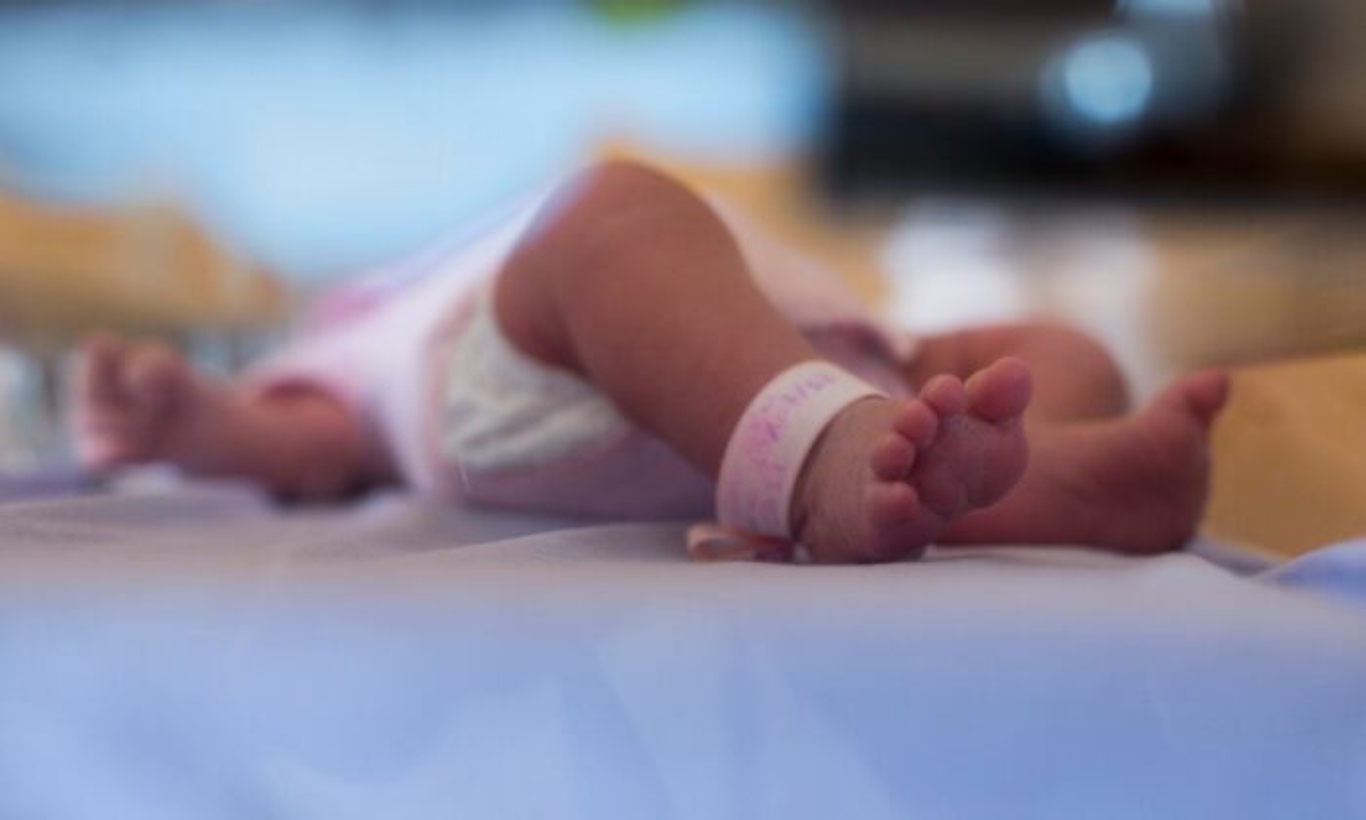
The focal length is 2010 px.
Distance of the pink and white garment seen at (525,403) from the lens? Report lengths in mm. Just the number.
491
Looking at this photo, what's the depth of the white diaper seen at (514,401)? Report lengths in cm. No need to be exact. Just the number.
50
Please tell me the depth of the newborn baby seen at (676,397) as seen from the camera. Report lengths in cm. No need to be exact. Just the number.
43
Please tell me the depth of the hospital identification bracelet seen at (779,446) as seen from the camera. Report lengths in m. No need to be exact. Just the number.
0.41
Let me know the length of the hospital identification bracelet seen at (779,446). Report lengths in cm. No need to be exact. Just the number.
5
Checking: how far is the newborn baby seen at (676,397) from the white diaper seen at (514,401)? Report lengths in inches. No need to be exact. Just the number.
3
